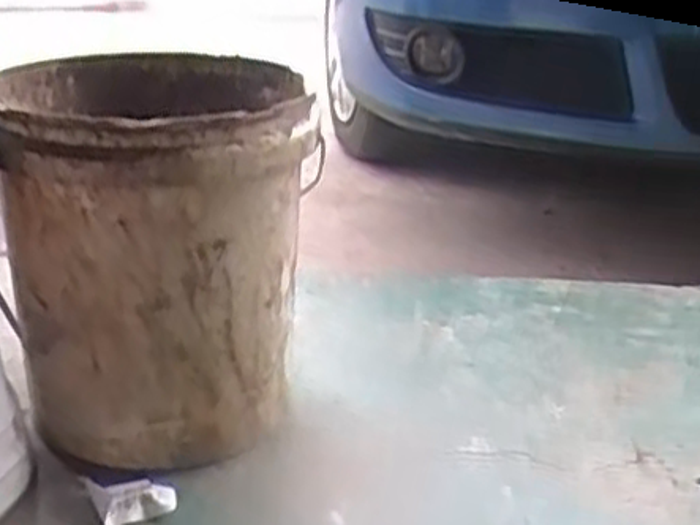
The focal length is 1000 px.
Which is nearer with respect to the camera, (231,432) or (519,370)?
(231,432)

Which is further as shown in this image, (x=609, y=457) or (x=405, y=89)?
(x=405, y=89)

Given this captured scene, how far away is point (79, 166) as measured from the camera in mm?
724

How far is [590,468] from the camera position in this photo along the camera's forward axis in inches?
34.46

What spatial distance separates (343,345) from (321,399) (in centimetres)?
8.2

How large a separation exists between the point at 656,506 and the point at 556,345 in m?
0.259

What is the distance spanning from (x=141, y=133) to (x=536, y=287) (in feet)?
1.895

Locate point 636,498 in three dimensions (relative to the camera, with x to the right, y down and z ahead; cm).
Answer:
(24.6, 20.4, 87.2)

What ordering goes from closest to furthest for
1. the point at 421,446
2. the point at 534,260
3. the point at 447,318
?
the point at 421,446 → the point at 447,318 → the point at 534,260

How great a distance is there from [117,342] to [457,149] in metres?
0.774

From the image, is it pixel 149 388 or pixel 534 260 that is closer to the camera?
pixel 149 388

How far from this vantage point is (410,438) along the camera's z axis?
3.105ft

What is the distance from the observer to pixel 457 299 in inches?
44.60

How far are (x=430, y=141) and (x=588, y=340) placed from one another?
1.547 feet

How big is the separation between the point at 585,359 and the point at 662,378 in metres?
0.082

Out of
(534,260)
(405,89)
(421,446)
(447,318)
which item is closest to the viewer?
(421,446)

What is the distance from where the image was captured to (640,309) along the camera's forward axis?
1166 mm

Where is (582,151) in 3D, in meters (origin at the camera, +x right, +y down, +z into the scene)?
(0.288, -0.138, 1.252)

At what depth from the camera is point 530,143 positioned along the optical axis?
1303 mm

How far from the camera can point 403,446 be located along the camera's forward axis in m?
0.937

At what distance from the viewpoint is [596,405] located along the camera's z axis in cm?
101.2

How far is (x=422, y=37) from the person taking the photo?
1307 millimetres

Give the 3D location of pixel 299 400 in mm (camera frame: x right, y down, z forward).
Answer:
(-50, 138, 994)
